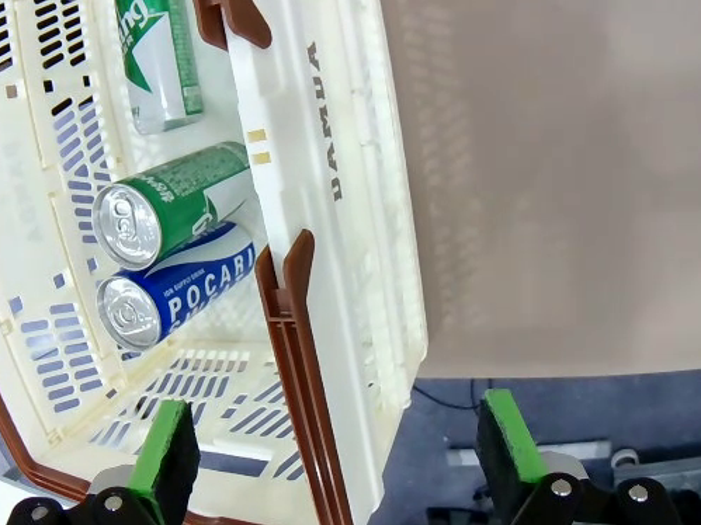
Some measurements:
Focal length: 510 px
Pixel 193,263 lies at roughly 328 mm from the camera.
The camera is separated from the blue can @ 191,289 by 321 mm.
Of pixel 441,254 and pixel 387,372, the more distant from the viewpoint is pixel 441,254.
